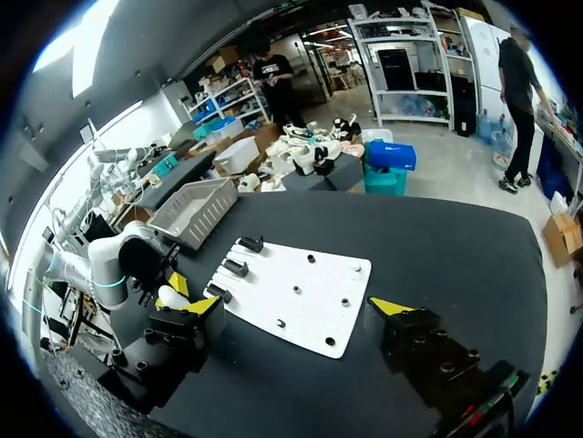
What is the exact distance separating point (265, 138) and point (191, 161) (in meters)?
1.030

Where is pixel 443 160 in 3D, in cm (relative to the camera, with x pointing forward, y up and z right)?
(150.2, 73.4, 157.1)

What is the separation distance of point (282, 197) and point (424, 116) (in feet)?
9.683

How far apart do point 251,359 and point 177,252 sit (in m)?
0.222

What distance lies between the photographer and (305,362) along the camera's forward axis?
0.721 feet

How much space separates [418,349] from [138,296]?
0.703 meters

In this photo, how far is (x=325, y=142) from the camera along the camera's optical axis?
82.5 cm

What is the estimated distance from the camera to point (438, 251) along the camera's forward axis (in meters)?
0.254

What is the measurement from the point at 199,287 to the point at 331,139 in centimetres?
118.9

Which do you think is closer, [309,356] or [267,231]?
[309,356]

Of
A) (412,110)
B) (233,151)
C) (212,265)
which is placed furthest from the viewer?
(412,110)

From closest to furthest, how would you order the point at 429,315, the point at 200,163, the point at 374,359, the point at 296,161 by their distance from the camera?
the point at 429,315 → the point at 374,359 → the point at 296,161 → the point at 200,163

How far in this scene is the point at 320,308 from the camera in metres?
0.263

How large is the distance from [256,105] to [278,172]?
2.913 m

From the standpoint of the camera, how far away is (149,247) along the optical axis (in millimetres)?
266

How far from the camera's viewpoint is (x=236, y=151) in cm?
165.9

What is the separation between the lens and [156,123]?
128.36 inches

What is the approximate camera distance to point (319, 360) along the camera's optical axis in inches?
8.51

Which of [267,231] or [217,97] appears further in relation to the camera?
[217,97]

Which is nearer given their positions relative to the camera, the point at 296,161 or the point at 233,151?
the point at 296,161

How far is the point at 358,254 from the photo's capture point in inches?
12.36

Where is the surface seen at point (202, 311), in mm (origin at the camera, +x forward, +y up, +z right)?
(77, -39, -44)

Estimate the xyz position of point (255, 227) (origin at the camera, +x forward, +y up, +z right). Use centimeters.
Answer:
(46.1, 0.4, -9.7)
